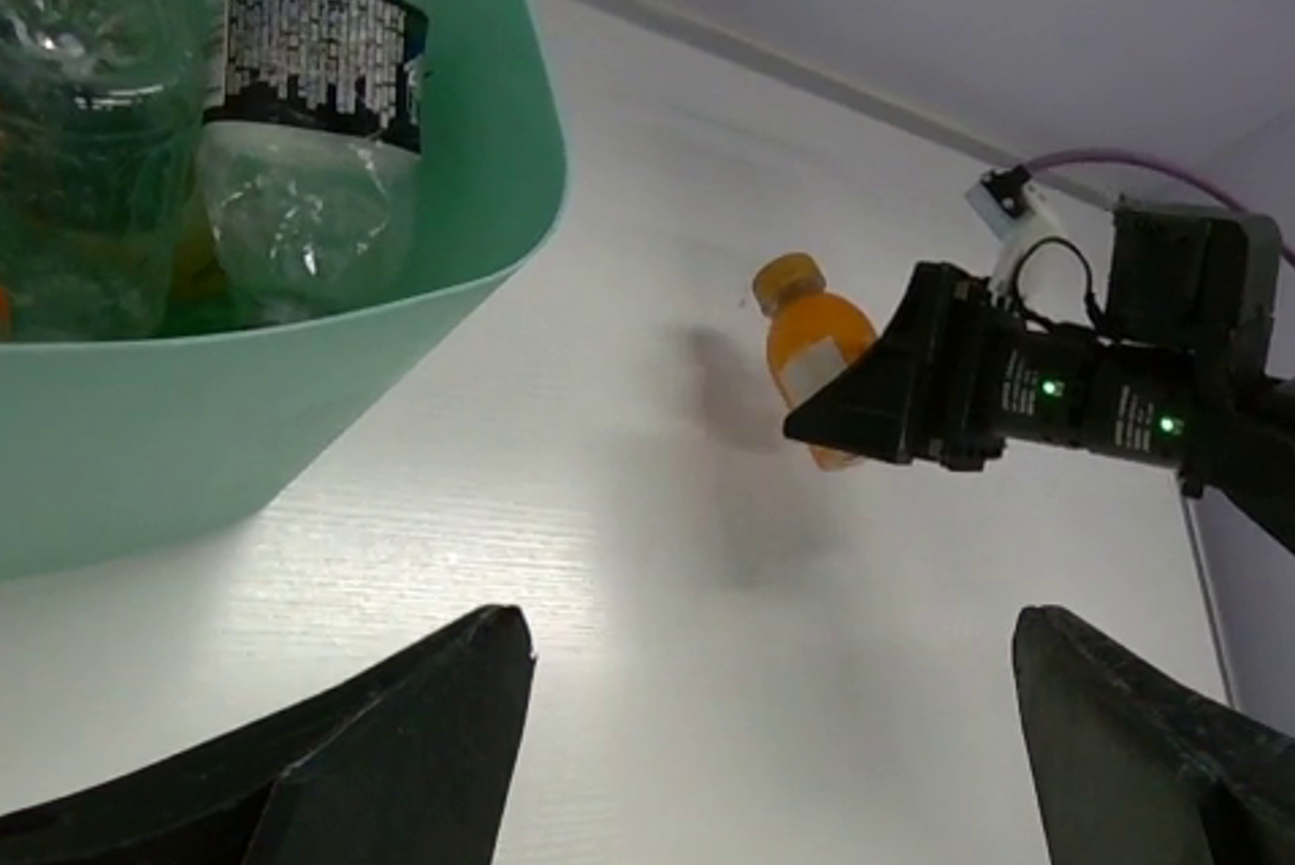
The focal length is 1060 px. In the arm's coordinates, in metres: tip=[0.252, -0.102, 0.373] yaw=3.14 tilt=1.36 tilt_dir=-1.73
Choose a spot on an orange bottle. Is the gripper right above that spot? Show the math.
Orange bottle: at (819, 332)
Where the gripper would land: (242, 855)
Offset right in the image: about 0.218 m
Offset up in the image: about 0.278 m
Image right, in the arm's axes = (cos(yaw), sin(yaw)) = (cos(3.14), sin(3.14)) = (-1.000, 0.002)
Image up, in the arm's axes = (-sin(yaw), cos(yaw)) = (-0.002, -1.000)
Move = offset right * image right + offset up * image up = 0.218 * (-1.000, 0.002) + 0.278 * (-0.002, -1.000) = (-0.219, -0.278) m
Goal = tip + move = (0.252, -0.102) + (-0.219, -0.278) = (0.033, -0.380) m
Length of the move = sqrt((-0.219)^2 + (-0.278)^2) = 0.354 m
Lined up (within 0.02 m)? 0.354 >= 0.02, so no
